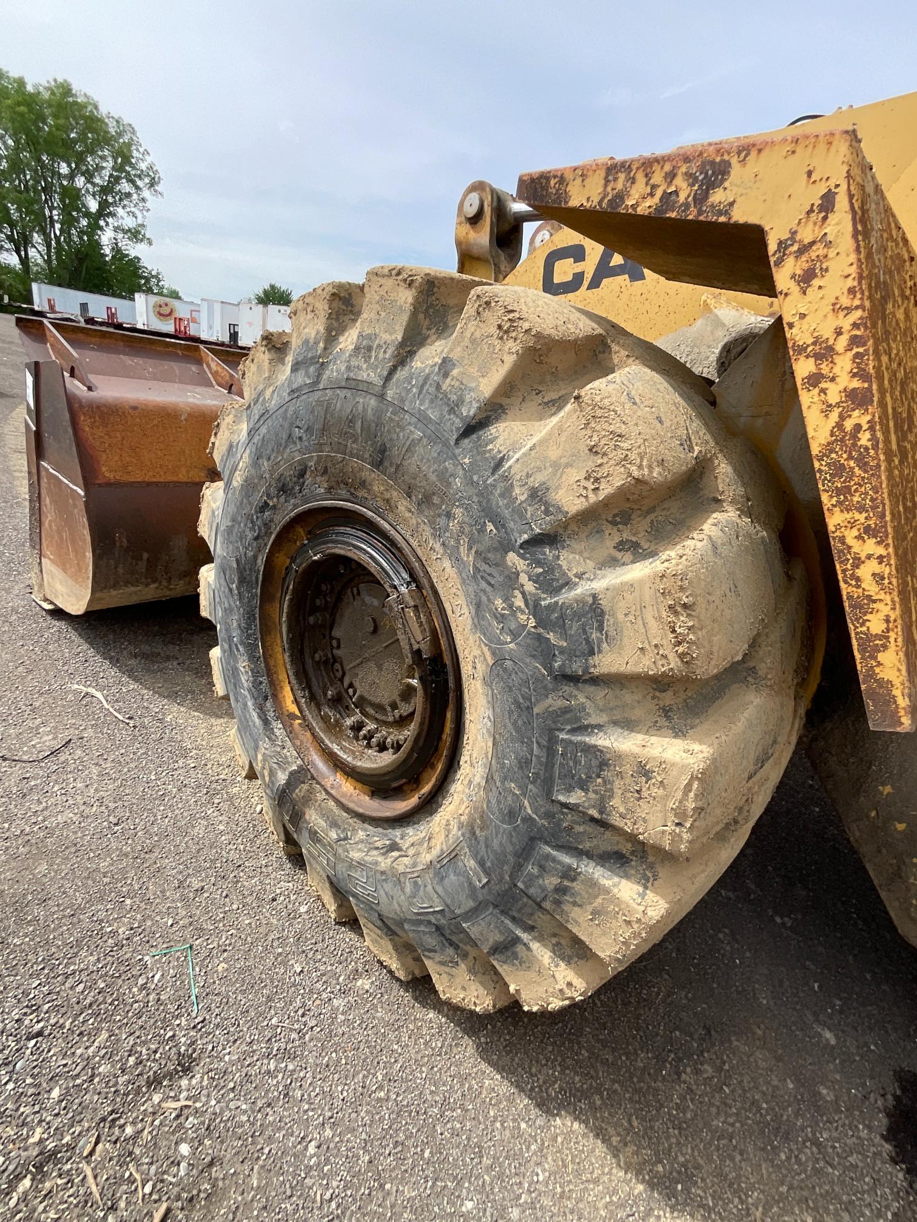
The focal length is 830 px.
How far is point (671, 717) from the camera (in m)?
1.46
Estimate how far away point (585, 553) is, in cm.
147.4
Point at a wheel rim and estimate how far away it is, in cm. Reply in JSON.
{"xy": [361, 657], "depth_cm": 218.9}
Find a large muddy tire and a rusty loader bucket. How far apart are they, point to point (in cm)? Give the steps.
Large muddy tire: at (513, 628), depth: about 156.1 cm
Rusty loader bucket: at (119, 461), depth: about 337.2 cm
Offset in the image plane: about 161.9 cm
Depth offset = 337.2 - 156.1 = 181.1 cm
Total distance = sqrt(offset in the image plane^2 + depth offset^2) = sqrt(161.9^2 + 181.1^2) = 242.9 cm
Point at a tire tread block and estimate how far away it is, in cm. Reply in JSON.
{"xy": [676, 770], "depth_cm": 140.5}
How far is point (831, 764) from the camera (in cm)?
185.7
